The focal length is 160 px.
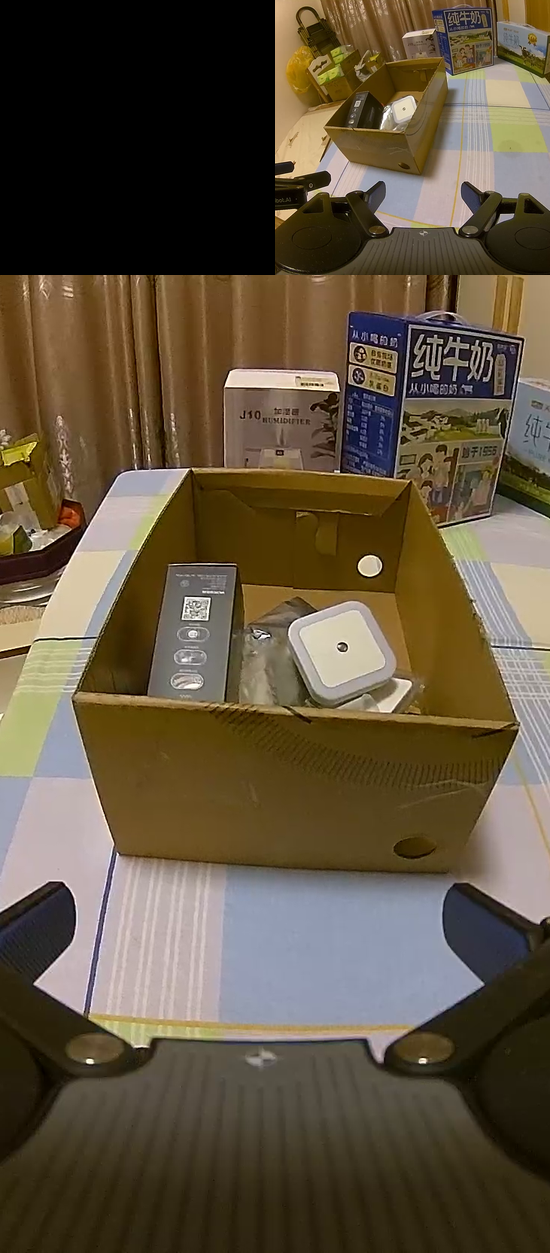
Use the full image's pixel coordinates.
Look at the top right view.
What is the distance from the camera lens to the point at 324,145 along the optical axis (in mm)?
971

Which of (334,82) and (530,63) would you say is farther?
(334,82)

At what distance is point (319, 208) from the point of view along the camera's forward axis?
70 millimetres

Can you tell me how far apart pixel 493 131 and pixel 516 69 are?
0.432 m

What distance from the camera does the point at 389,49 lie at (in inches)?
64.51

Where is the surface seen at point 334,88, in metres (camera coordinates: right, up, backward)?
(-0.699, 0.443, -1.247)

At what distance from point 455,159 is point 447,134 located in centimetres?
7.7

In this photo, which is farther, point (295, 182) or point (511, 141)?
point (511, 141)

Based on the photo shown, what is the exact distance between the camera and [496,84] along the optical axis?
0.501m

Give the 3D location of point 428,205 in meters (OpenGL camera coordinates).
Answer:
(0.030, -0.128, -0.282)

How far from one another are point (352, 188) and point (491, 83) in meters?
0.568

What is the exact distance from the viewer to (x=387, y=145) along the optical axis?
282 mm

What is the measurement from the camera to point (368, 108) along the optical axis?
14.59 inches

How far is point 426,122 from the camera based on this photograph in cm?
33.7

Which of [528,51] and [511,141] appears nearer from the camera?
[511,141]

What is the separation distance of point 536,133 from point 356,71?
131.1 cm

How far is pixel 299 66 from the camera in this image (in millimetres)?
1129
